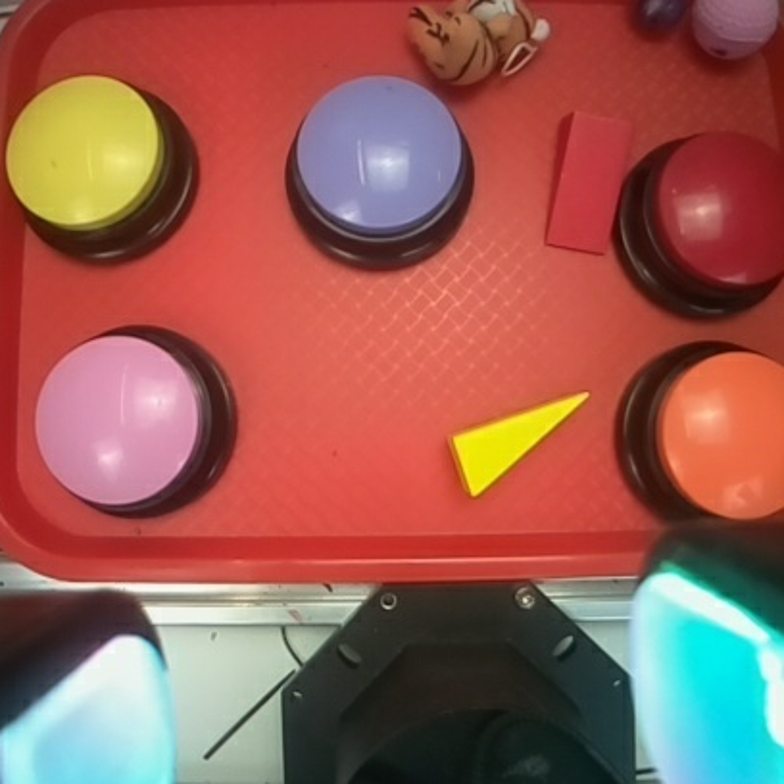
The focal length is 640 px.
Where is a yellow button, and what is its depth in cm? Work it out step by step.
Pixel: (85, 147)
Endpoints: (13, 189), (154, 118)
Size in pixels = √((154 - 13)² + (189 - 118)²) = 158 px
True size ≈ 6.8 cm
Depth = focal length × true size / size in pixels = 640 × 6.8 / 158 = 27.5 cm
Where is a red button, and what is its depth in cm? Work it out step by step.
Pixel: (731, 204)
Endpoints: (731, 133), (731, 289)
Size in pixels = 289 - 133 = 156 px
True size ≈ 7.0 cm
Depth = focal length × true size / size in pixels = 640 × 7.0 / 156 = 28.7 cm
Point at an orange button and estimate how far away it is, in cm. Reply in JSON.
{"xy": [738, 421], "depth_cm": 25.9}
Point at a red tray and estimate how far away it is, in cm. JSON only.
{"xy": [354, 367], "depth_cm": 29.4}
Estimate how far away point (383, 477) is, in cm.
29.1
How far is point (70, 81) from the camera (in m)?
0.269
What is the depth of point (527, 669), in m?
0.252
